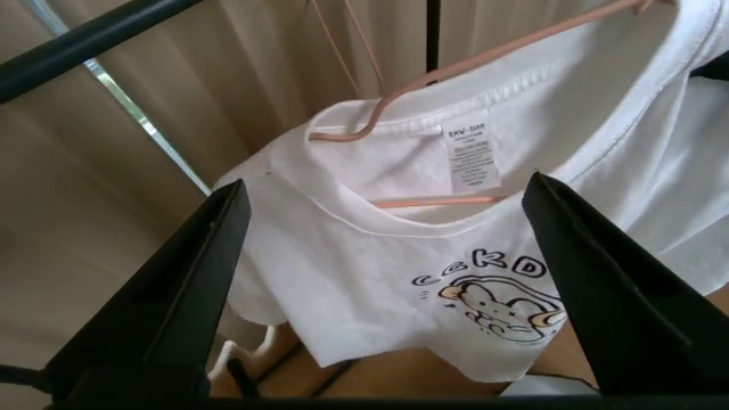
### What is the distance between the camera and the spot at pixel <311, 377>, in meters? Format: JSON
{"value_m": 1.237}

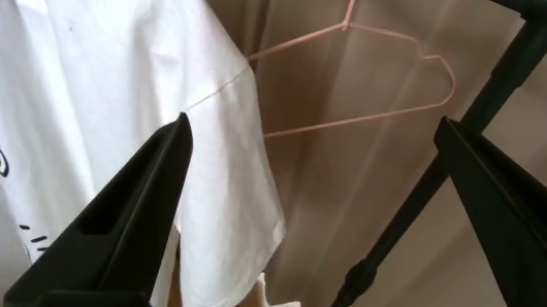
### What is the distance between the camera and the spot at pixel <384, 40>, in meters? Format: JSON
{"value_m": 0.528}

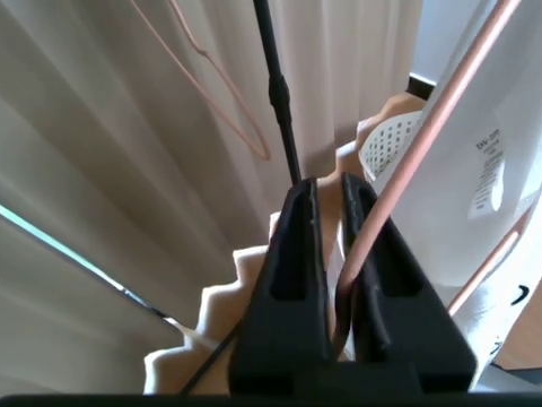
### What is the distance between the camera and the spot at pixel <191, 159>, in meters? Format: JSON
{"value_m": 0.878}

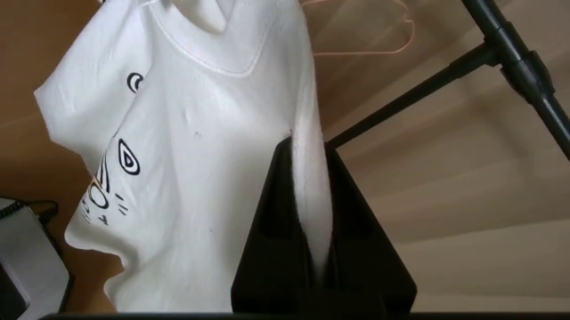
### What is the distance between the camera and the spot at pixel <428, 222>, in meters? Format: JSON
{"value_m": 0.726}

